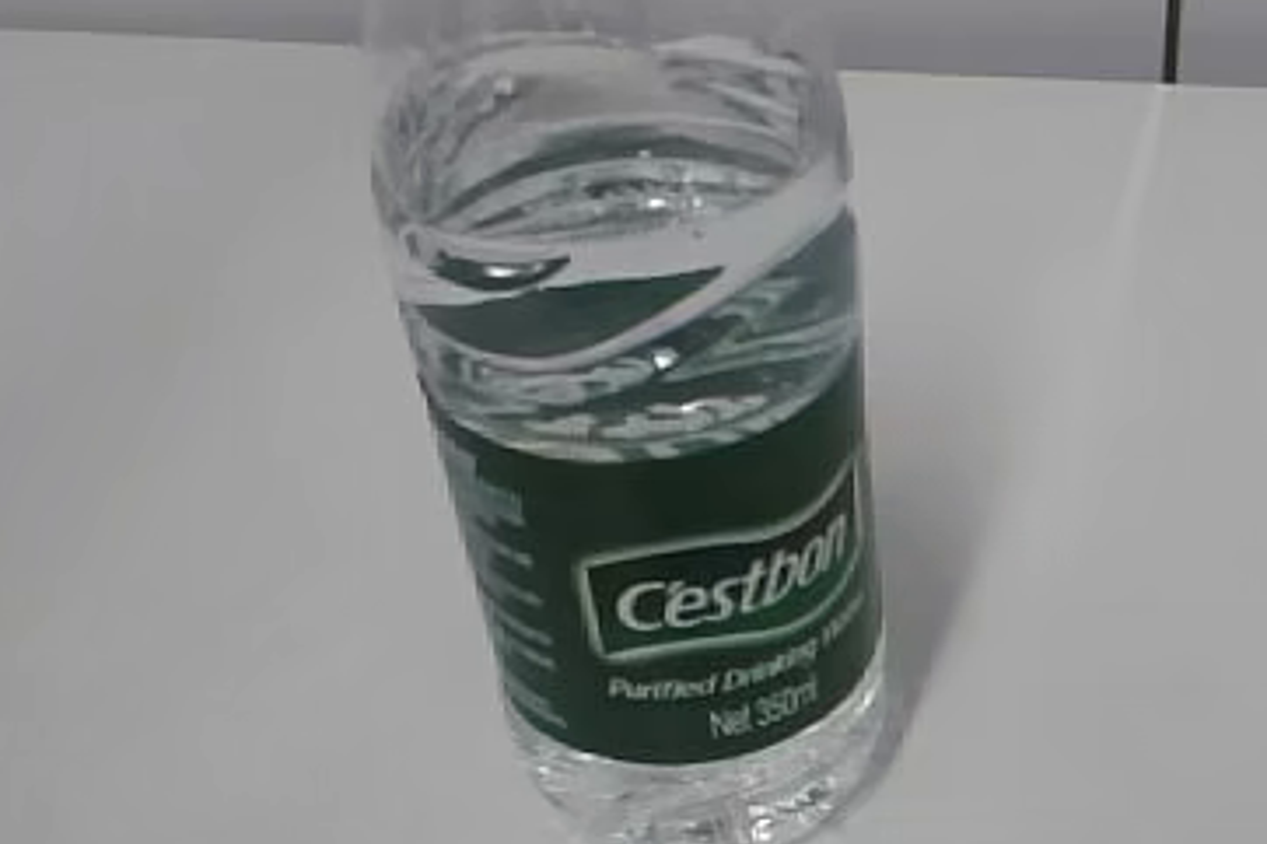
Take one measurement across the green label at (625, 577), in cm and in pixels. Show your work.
True size ≈ 5.6 cm
Edge pixels: (479, 595), (872, 549)
Apparent size = √((872 − 479)² + (595 − 549)²) = 396 px
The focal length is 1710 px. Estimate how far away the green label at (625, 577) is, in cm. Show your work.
Distance from the camera = focal length × true size ÷ apparent size = 1710 × 5.6 ÷ 396 = 24.2 cm
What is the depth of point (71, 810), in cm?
28.8
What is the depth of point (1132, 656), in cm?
30.0
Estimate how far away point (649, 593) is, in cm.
22.7
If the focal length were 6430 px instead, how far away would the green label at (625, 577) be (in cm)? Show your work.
Distance from the camera = focal length × true size ÷ apparent size = 6430 × 5.6 ÷ 396 = 90.9 cm
